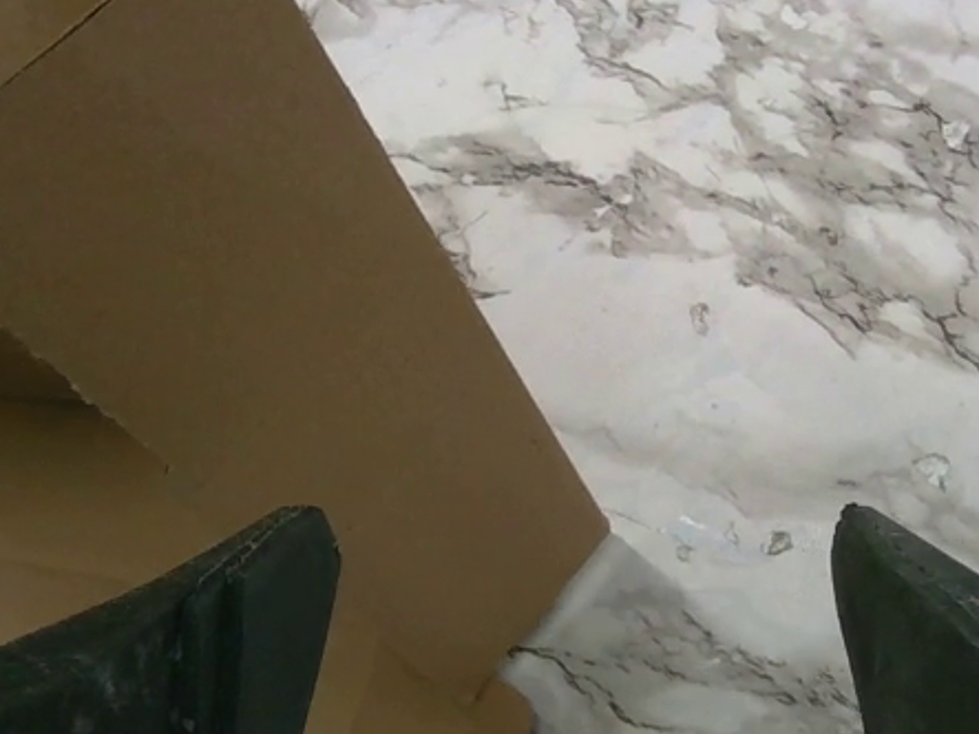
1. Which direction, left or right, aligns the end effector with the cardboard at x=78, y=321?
Left for the cardboard at x=78, y=321.
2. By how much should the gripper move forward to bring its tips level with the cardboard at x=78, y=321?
Around 1.0 cm to go.
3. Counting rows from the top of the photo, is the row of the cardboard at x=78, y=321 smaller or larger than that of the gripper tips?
The row number is smaller for the cardboard at x=78, y=321.
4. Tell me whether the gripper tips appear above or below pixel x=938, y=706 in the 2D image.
In the 2D image, the gripper tips are above pixel x=938, y=706.
